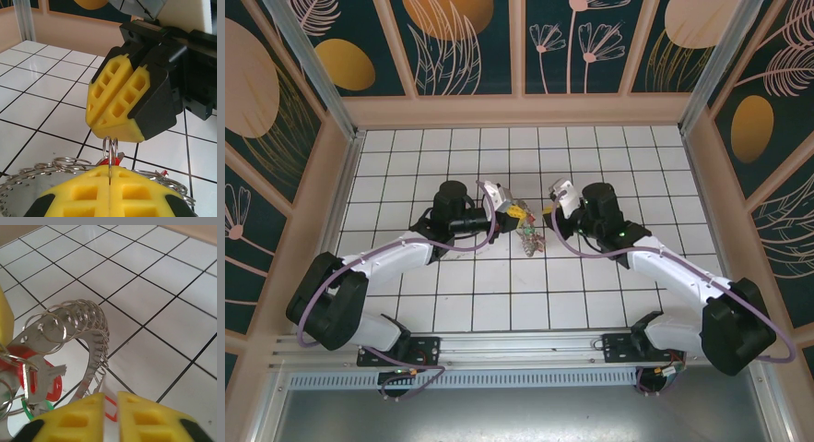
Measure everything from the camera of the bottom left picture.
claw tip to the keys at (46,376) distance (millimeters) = 42
